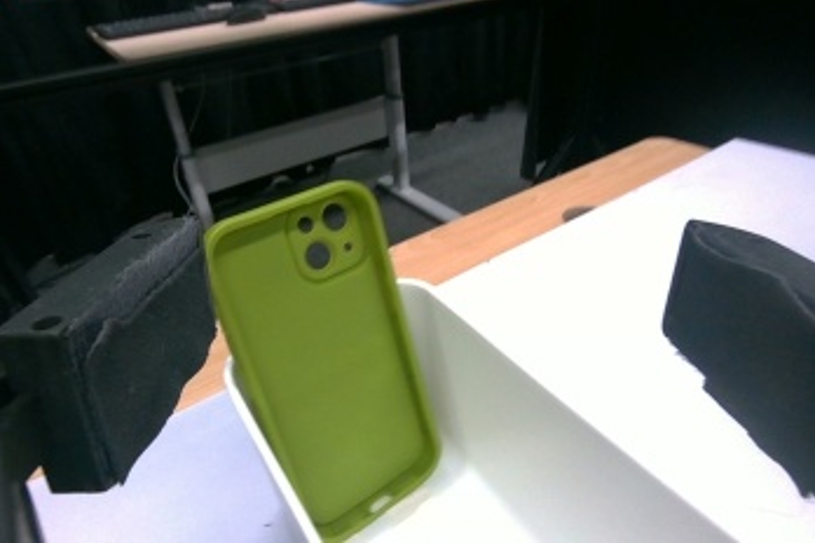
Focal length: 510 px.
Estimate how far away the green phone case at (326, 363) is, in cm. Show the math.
Physical size ≈ 7.8 cm
Endpoints: (239, 386), (411, 341)
Size in pixels = √((411 - 239)² + (386 - 341)²) = 178 px
Depth = focal length × physical size / size in pixels = 510 × 7.8 / 178 = 22.3 cm
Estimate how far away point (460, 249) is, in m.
0.476
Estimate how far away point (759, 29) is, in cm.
110.7
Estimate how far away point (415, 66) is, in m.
2.318
